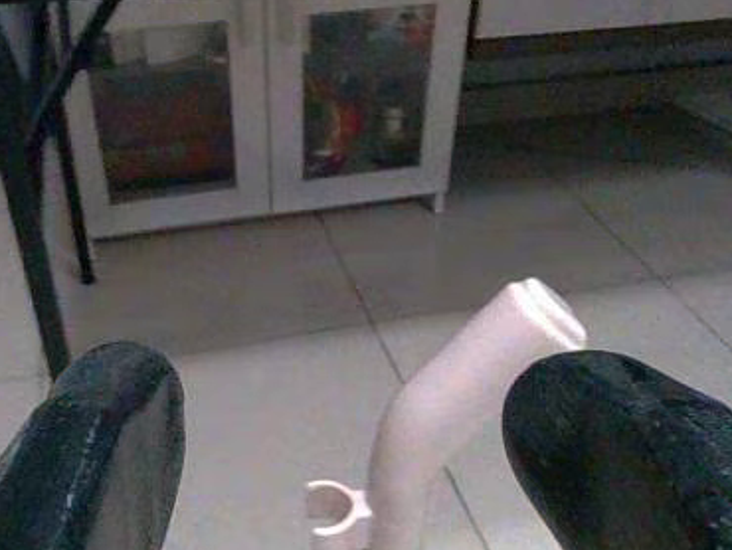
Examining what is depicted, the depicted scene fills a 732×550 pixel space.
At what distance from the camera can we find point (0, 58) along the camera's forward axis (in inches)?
25.29

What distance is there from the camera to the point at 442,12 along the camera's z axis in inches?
51.05

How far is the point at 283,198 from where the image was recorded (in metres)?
1.415

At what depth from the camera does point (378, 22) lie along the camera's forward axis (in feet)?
4.235

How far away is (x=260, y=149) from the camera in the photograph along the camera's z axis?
135.6cm

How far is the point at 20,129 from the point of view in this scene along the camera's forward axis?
708 mm

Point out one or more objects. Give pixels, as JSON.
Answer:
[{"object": "dustpan grip", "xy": [456, 400]}]

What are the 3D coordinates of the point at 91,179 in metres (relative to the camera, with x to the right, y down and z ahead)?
(-0.446, -0.155, 1.289)

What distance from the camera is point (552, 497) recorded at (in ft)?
0.315

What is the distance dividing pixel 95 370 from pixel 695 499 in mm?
59

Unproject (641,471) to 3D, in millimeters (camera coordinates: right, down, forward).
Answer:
(25, 18, 75)

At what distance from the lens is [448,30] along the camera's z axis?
4.322 ft
